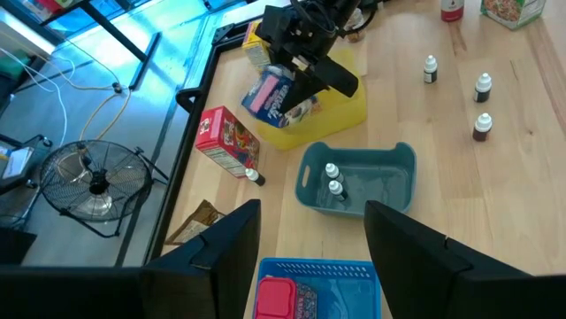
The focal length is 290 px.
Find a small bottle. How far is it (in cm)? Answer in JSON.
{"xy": [482, 128], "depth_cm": 36.3}
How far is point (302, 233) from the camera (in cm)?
43.4
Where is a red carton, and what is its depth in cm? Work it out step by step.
Location: (226, 142)
Edge pixels: (201, 117), (251, 168)
Apparent size = √((251 − 201)² + (168 − 117)²) = 71 px
Actual size ≈ 12.1 cm
Distance = focal length × actual size ÷ apparent size = 290 × 12.1 ÷ 71 = 49.4 cm
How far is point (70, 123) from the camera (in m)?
2.927
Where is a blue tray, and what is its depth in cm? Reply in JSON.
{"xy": [342, 280], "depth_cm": 37.3}
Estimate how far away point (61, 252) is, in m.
2.042
